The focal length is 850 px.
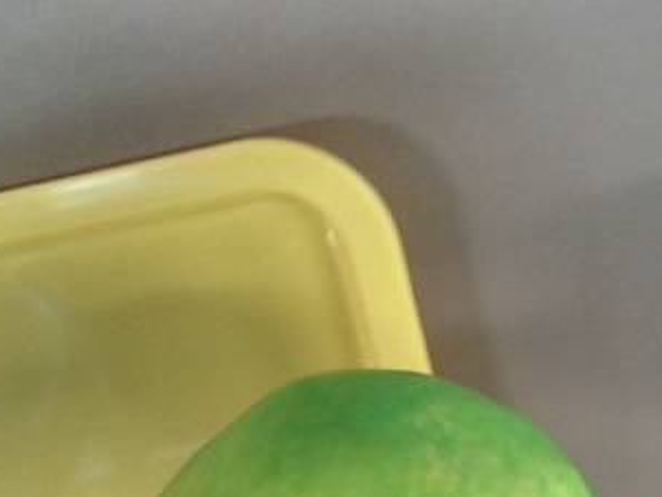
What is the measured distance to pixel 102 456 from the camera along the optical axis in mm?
306

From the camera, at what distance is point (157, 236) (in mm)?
273

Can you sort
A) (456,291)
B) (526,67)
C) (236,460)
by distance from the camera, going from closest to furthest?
1. (236,460)
2. (526,67)
3. (456,291)

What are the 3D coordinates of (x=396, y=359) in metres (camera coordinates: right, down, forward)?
(0.019, 0.032, 0.244)

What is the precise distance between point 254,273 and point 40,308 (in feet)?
0.239

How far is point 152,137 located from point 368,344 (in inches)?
3.61

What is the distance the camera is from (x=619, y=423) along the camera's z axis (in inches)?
10.83

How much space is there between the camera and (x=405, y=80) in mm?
249

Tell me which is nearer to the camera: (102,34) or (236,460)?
(236,460)

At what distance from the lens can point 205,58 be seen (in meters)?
0.257

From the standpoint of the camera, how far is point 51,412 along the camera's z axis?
0.992 ft

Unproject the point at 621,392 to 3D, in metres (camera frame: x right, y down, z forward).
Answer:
(0.096, 0.048, 0.271)

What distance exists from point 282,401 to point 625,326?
162mm

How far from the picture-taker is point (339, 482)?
11.9 cm

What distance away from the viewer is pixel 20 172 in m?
0.278

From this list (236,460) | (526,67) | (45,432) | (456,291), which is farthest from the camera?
(45,432)

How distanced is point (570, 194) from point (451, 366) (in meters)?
0.069

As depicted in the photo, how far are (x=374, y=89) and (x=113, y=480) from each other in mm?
166

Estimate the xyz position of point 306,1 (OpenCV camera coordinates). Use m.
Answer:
(-0.006, -0.071, 0.246)

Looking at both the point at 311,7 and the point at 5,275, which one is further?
the point at 5,275

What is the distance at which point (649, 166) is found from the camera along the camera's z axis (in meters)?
0.246

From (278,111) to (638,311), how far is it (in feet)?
0.422
